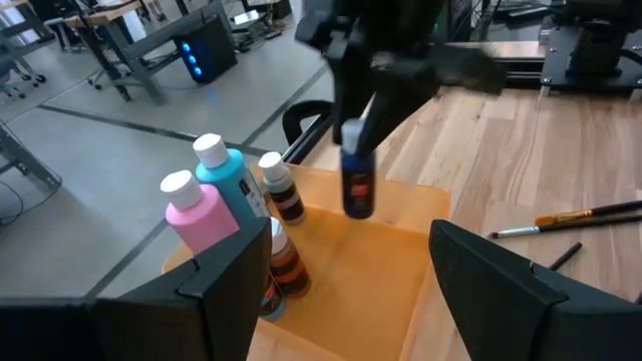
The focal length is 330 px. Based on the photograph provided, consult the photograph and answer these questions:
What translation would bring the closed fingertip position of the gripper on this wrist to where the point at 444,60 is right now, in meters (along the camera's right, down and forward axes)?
(0.064, -0.093, 0.087)

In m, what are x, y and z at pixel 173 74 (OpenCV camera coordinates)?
(-1.667, -1.207, 3.591)

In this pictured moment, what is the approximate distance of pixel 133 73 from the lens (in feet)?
9.73

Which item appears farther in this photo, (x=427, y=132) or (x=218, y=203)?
(x=427, y=132)

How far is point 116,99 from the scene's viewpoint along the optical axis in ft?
11.38

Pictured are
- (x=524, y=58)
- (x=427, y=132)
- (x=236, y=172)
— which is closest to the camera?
(x=236, y=172)

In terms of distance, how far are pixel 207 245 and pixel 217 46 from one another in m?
3.37

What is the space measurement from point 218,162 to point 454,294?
0.849 feet

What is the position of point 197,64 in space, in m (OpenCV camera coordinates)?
(-1.205, -1.136, 3.095)

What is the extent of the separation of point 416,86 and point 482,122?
0.32 metres

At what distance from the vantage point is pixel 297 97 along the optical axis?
257.1cm

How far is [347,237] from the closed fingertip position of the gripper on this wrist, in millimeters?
285

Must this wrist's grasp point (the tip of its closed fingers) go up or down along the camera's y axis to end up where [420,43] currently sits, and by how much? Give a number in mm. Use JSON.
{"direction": "up", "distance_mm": 119}

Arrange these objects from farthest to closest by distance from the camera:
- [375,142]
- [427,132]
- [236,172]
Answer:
[427,132] > [236,172] > [375,142]

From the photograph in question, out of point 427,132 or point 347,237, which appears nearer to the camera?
point 347,237

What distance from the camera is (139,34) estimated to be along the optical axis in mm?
3057

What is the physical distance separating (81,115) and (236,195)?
398.9 cm

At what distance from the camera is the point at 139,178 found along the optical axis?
2.23 meters

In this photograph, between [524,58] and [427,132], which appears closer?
[427,132]

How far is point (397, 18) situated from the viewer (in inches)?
8.85

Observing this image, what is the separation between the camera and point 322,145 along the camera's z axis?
0.54 meters

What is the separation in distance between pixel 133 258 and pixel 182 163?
0.78 meters

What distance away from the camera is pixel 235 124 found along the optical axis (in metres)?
2.49

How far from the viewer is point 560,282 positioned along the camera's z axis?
65 millimetres

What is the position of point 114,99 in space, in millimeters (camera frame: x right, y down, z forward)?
(-2254, -904, 3486)

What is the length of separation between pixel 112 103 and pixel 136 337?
161.43 inches

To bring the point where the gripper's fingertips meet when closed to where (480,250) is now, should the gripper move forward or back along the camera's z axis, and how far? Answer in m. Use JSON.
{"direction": "back", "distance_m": 0.029}
